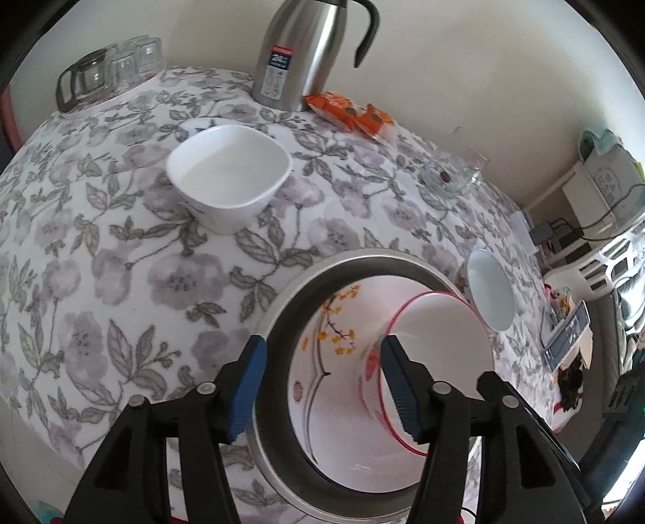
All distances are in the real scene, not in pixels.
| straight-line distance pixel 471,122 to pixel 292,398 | 25.6in. |
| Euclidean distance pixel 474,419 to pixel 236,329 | 7.4in. |
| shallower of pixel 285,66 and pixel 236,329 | Pixel 236,329. |
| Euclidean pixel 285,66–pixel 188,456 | 17.0in. |
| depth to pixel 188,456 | 1.8in. |
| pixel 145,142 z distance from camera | 9.4in. |
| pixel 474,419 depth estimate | 2.5in. |
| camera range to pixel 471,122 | 16.7in. |
